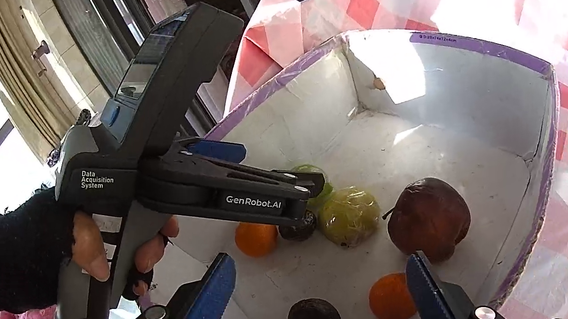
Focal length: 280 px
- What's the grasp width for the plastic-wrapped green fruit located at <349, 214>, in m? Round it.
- Around 0.05 m across.
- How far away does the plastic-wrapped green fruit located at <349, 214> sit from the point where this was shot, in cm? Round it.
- I'd estimate 25 cm.
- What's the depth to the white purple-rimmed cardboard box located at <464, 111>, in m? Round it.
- It's roughly 0.26 m from the lens.
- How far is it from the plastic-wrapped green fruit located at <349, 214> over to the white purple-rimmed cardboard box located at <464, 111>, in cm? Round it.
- I'd say 16 cm.
